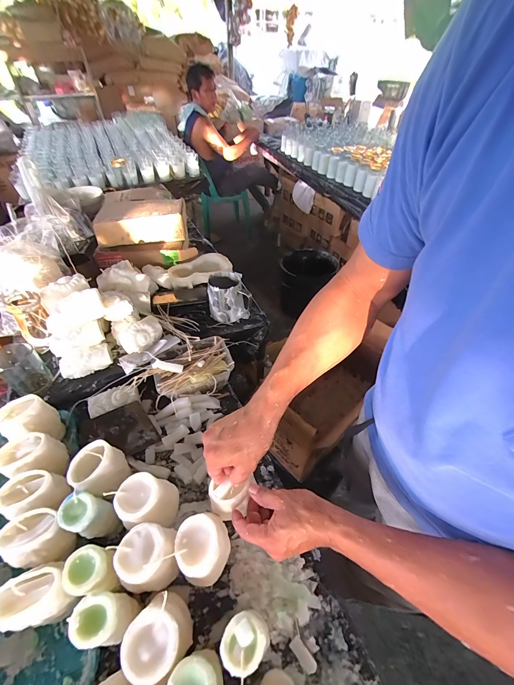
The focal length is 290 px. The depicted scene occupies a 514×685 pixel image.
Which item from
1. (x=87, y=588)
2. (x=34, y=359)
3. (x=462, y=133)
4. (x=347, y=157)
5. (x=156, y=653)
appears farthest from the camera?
(x=347, y=157)

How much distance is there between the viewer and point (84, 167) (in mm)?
1316

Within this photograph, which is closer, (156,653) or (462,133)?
(462,133)

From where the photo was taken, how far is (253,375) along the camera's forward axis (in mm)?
1194

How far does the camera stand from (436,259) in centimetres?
23.3

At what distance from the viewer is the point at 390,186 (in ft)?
0.951

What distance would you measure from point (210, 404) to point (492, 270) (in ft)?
1.753

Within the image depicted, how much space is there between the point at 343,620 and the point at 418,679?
2.478ft

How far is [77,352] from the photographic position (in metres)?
0.600

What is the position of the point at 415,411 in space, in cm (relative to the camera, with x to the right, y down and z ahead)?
(14.9, 6.5, 27.1)

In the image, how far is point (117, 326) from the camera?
67.7cm

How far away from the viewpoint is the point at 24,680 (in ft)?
1.209

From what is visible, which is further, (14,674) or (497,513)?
(14,674)

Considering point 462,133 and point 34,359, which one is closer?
point 462,133

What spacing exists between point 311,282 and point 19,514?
5.136 feet

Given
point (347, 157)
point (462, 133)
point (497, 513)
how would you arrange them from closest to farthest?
point (462, 133), point (497, 513), point (347, 157)

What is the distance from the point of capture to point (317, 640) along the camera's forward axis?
394mm

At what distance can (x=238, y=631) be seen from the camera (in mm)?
329

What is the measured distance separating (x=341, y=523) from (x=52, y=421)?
20.90 inches

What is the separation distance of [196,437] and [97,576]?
0.250 m

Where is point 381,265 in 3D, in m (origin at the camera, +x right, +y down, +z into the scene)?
(0.145, -0.090, 0.335)

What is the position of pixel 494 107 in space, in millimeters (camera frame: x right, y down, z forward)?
(142, -140, 172)

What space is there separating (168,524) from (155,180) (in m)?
1.536
